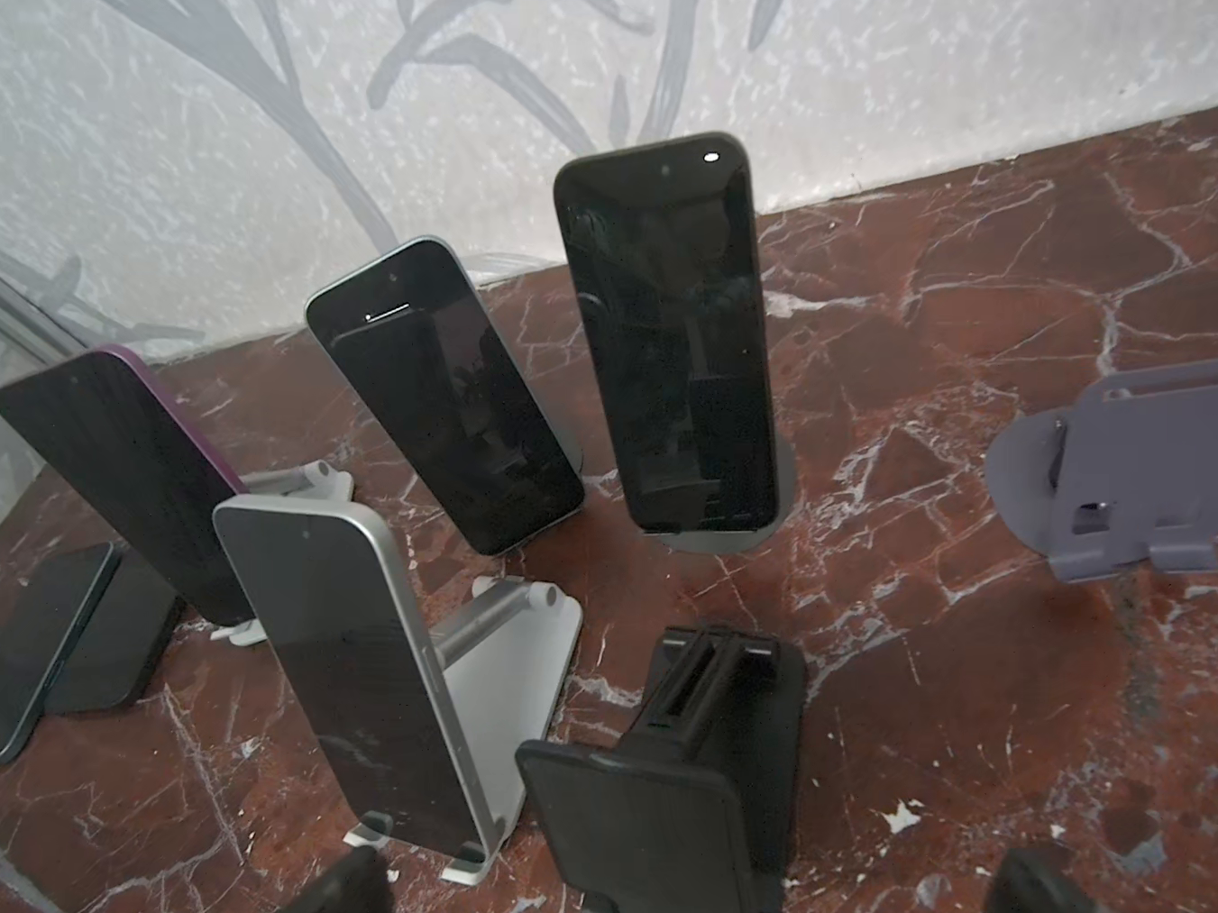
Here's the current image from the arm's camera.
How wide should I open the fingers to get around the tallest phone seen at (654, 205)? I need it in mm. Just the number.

70

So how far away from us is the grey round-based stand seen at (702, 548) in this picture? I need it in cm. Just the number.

31.6

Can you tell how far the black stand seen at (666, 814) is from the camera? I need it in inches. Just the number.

6.4

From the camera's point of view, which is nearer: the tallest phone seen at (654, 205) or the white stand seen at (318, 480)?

tallest phone

